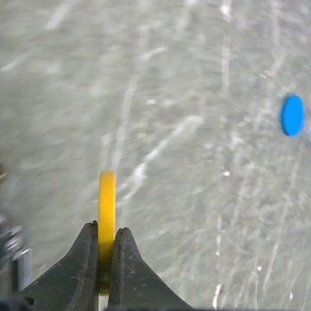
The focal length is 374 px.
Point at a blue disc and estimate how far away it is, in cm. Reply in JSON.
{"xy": [293, 116], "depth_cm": 45.8}
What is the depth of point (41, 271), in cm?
26.6
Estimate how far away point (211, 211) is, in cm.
38.2
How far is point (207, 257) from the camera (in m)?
0.388
